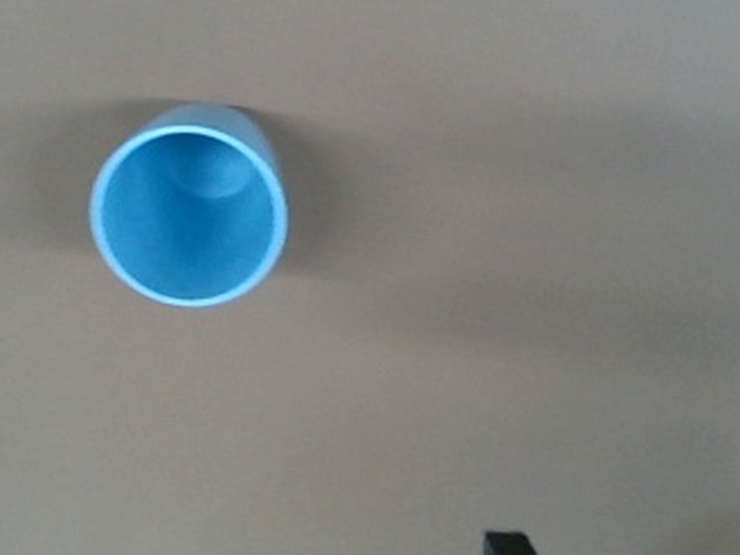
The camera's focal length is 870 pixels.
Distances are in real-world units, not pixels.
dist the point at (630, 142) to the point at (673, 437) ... 19 cm
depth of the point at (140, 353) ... 49 cm
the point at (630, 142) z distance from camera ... 47 cm
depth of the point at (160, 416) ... 51 cm
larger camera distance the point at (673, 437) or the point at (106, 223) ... The point at (673, 437)
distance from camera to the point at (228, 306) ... 48 cm
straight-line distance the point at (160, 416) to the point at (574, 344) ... 24 cm
